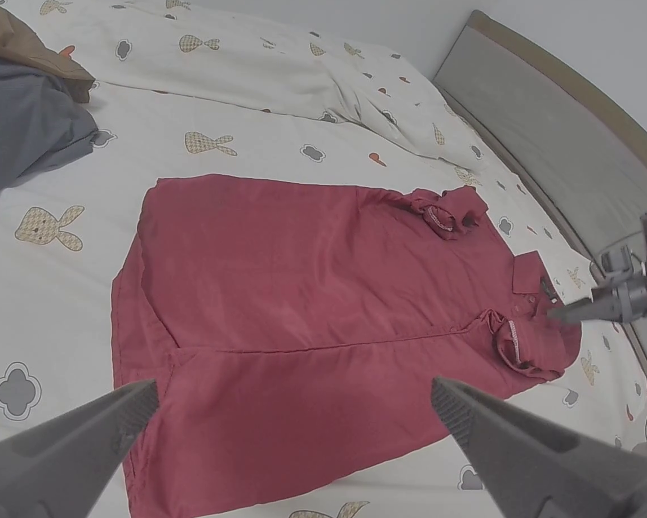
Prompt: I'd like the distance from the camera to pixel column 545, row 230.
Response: Somewhere near 29.2 in.

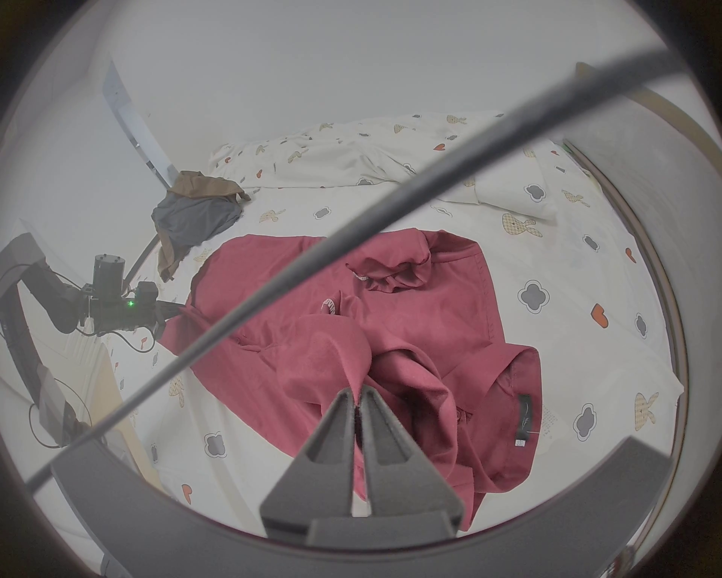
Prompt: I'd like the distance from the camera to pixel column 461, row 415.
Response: Somewhere near 6.7 in.

